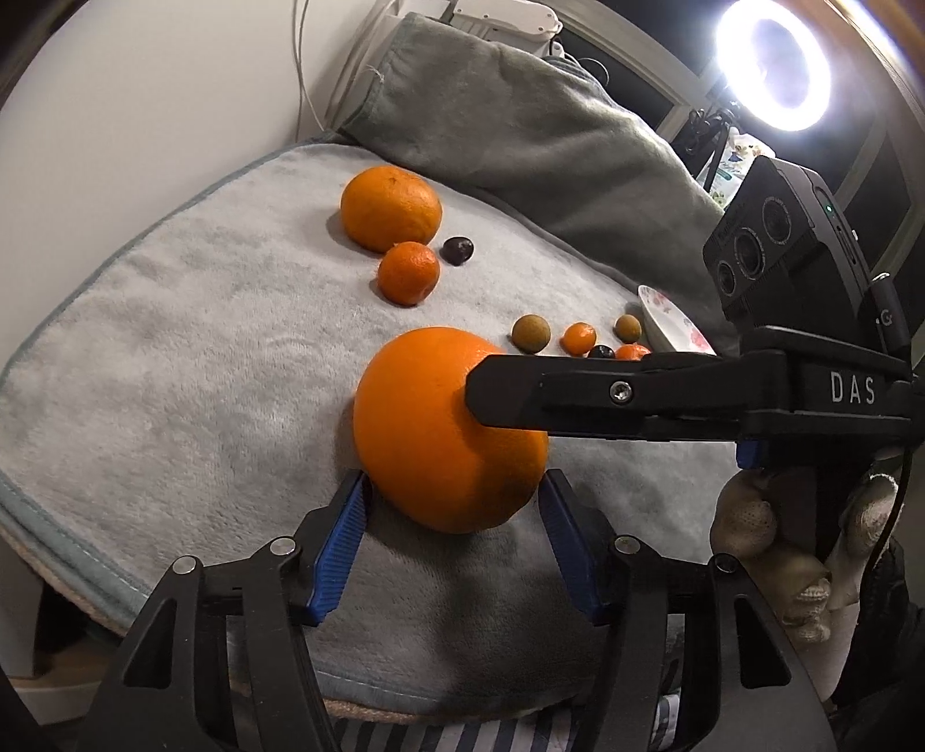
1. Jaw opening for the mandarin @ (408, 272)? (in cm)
3.4 centimeters
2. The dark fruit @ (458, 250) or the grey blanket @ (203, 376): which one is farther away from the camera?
the dark fruit
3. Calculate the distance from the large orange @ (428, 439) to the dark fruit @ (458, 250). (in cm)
19.8 centimeters
